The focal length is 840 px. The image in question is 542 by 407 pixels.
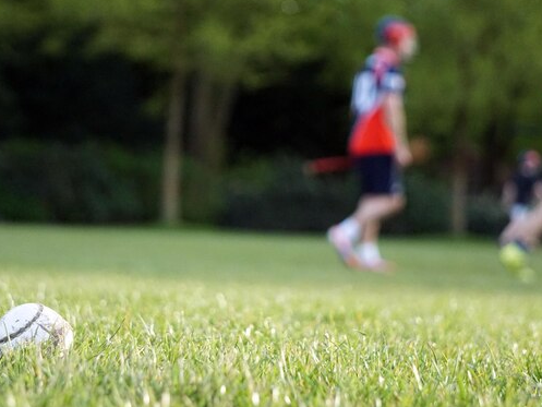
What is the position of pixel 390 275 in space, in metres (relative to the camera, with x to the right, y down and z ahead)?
(1.35, 0.81, 9.52)

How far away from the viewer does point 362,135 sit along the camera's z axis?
10.1 meters

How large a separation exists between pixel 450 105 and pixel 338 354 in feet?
78.0

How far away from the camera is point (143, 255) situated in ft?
36.7

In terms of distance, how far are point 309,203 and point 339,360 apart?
21814 mm

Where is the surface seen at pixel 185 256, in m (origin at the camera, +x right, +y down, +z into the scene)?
(-1.14, 0.72, 11.30)

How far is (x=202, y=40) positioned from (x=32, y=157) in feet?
18.4

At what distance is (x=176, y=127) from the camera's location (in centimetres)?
2414

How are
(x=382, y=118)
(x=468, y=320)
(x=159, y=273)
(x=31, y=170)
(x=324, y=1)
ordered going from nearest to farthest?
(x=468, y=320), (x=159, y=273), (x=382, y=118), (x=31, y=170), (x=324, y=1)

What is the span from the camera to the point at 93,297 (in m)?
4.55

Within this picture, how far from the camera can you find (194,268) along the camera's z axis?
9154mm

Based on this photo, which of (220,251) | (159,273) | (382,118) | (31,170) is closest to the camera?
(159,273)

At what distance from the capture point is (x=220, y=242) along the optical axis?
15.7 meters

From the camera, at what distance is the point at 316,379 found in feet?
7.75

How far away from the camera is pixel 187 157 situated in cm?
2655

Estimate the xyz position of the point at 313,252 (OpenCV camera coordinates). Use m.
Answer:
(0.71, 0.81, 14.01)

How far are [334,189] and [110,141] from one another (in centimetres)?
946

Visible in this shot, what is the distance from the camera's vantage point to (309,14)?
27457 millimetres

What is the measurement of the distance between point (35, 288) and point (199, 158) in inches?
1009

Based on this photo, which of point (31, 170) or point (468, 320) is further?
point (31, 170)

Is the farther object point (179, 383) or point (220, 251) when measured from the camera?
point (220, 251)

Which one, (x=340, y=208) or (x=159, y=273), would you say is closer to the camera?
(x=159, y=273)

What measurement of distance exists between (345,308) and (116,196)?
64.9 ft
